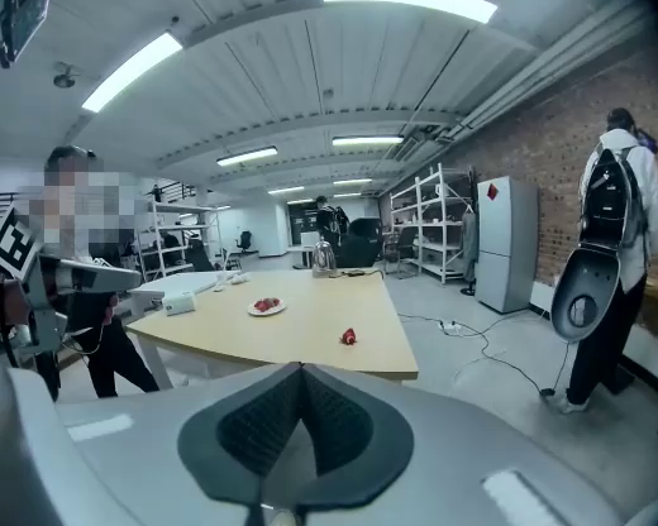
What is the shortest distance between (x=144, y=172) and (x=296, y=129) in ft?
10.028

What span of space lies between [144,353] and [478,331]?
2.507m

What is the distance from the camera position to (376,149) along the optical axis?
13.549 feet

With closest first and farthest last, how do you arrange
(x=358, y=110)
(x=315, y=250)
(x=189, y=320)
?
(x=189, y=320) → (x=315, y=250) → (x=358, y=110)

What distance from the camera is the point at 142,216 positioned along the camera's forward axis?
8.293ft

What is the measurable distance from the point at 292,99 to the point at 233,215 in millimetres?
3799

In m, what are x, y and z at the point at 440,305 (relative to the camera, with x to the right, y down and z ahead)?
(1.448, 0.531, 2.283)

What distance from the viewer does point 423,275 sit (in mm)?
3724

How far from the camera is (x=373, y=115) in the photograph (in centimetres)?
254.4

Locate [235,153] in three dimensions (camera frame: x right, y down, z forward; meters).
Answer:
(-1.746, -2.150, 3.143)

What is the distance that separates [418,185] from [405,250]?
1360mm

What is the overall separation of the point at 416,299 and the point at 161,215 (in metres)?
4.456

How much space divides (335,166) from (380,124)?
1913mm

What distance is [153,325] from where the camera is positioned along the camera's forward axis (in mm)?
520

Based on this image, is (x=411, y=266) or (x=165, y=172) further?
(x=411, y=266)

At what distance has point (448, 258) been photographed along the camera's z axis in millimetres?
3155

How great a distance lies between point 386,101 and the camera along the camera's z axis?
2311 mm

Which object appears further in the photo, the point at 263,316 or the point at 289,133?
the point at 289,133

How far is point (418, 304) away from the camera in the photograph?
2.405 meters

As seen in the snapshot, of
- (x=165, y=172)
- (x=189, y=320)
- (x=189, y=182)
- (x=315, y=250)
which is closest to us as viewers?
(x=189, y=320)

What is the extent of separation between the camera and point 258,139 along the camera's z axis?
291.8cm

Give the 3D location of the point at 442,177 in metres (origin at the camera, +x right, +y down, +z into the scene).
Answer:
(1.848, -1.371, 2.773)

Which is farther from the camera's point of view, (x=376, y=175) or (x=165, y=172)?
(x=376, y=175)
